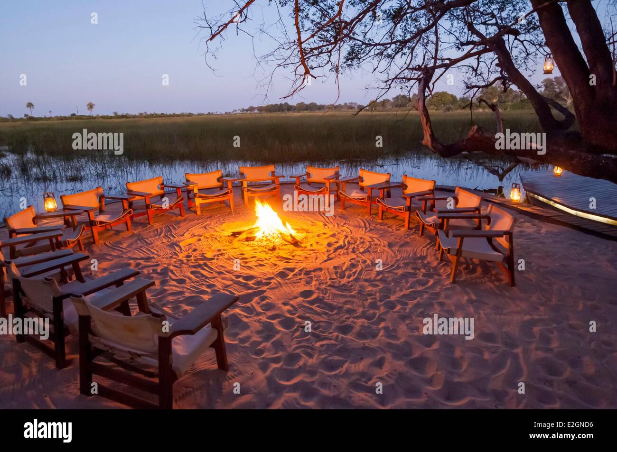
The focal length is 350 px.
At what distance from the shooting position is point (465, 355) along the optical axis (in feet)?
9.18

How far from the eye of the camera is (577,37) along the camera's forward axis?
9.09 ft

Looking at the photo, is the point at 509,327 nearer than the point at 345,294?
Yes

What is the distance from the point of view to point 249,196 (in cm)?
755

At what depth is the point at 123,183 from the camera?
10.4 metres

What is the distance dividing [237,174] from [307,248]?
660 centimetres

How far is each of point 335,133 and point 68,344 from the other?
15806mm

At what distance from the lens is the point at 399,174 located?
11211 millimetres

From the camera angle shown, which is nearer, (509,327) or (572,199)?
(509,327)

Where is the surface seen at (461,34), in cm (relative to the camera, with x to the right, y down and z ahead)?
(213, -267, 482)

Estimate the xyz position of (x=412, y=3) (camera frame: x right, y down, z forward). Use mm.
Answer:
(1482, -3187, 4945)

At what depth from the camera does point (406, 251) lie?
4930mm

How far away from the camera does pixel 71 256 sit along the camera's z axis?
3.33 m

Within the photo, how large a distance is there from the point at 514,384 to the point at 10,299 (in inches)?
186

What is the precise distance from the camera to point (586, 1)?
97.1 inches

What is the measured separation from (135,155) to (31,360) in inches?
500

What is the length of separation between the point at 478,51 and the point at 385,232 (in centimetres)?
306

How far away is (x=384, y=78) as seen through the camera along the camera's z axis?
4070mm

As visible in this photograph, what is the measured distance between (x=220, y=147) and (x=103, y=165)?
183 inches

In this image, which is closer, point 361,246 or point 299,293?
point 299,293

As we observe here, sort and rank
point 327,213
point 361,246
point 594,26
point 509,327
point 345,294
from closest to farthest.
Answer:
point 594,26 < point 509,327 < point 345,294 < point 361,246 < point 327,213

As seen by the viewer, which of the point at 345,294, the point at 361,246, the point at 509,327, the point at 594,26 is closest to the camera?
the point at 594,26

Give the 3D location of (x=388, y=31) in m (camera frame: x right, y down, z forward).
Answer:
(0.81, -1.97, 3.50)
